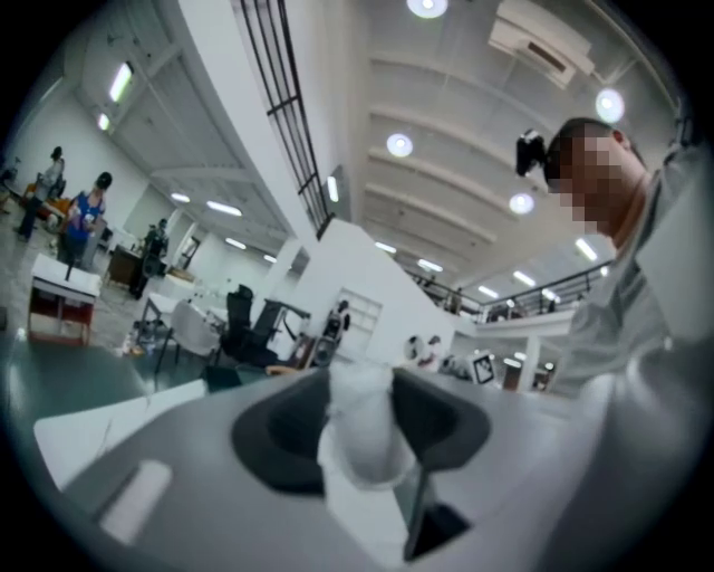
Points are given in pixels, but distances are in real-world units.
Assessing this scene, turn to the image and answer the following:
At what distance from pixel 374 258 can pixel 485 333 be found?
4274 millimetres

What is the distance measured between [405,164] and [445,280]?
6321mm

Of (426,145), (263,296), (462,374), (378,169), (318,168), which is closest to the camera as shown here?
(462,374)

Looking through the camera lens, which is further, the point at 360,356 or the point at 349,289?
the point at 349,289

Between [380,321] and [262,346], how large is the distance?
2395 millimetres

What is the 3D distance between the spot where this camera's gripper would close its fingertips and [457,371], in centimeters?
27.7

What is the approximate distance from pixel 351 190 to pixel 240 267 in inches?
189.72

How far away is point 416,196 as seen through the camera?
544.0cm

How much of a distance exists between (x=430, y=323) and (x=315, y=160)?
418.6cm

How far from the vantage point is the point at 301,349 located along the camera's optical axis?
9.830ft

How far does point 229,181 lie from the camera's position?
2355mm

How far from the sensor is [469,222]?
17.663ft

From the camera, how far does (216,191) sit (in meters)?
2.792

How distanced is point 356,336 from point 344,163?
4263 millimetres

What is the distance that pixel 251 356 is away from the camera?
1484 mm

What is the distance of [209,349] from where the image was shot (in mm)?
1051

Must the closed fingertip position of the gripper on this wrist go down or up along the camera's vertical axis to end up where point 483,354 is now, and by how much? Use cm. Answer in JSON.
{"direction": "down", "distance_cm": 7.7}

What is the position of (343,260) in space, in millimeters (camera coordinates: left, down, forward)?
(381, -623, 3980)

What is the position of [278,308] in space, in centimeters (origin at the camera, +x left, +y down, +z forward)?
(123.3, 33.7, 242.2)

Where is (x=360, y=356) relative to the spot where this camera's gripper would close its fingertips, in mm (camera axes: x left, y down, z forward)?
(-29, 1306, 3016)

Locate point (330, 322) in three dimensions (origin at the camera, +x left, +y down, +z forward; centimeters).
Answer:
(48.0, 60.2, 280.6)

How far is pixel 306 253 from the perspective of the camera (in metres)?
3.768

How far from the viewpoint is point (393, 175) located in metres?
5.050

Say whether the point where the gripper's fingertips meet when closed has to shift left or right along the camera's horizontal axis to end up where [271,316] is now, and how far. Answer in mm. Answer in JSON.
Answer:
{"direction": "left", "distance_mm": 1331}

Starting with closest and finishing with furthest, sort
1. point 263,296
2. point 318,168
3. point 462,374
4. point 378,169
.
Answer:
point 462,374
point 263,296
point 318,168
point 378,169

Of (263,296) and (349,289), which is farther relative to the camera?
(349,289)

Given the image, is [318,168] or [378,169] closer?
[318,168]
